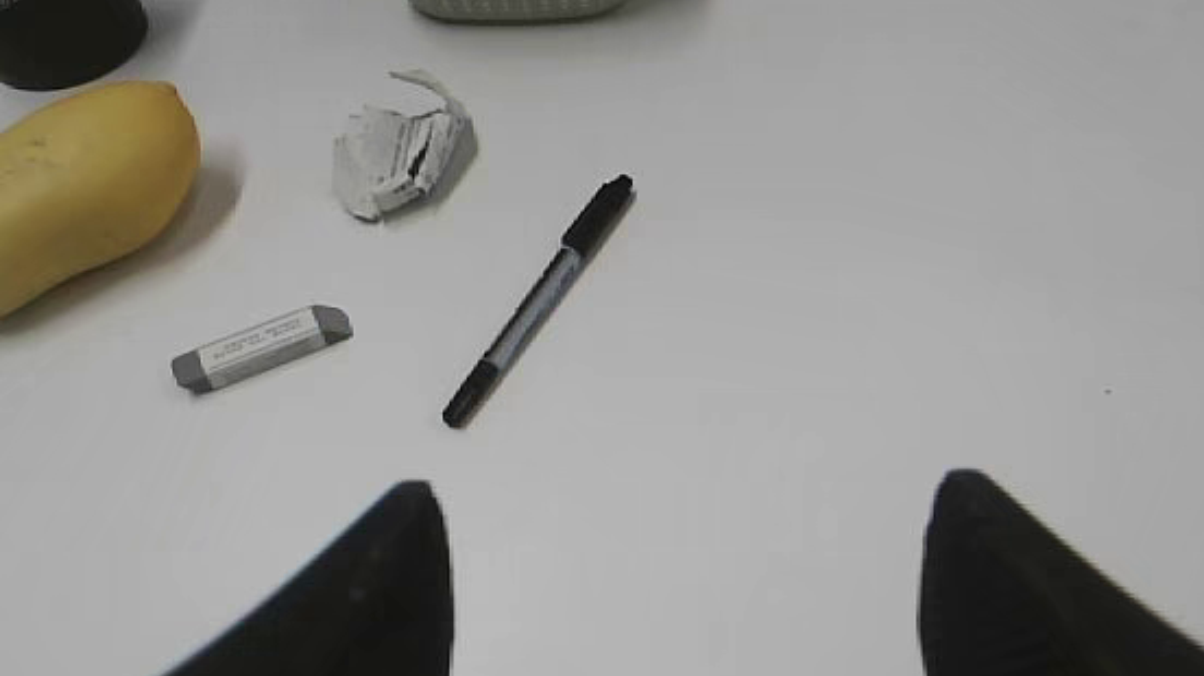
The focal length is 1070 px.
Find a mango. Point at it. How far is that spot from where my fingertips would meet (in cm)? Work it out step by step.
Where the fingertips would meet: at (692, 561), depth ~ 12.1 cm
Mango: at (99, 169), depth ~ 41.8 cm
Ahead = object depth - fingertip depth = 41.8 - 12.1 = 29.7 cm
Right of the fingertips ~ -23.2 cm
Down from the fingertips ~ -9.1 cm
Total distance = sqrt(ahead**2 + right**2 + down**2) = sqrt(29.7**2 + (-23.2)**2 + (-9.1)**2) = 38.8 cm
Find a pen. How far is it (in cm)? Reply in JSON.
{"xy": [603, 212], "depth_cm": 45.0}
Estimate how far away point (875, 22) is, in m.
0.536
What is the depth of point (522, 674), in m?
0.340
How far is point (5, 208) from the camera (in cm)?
40.1
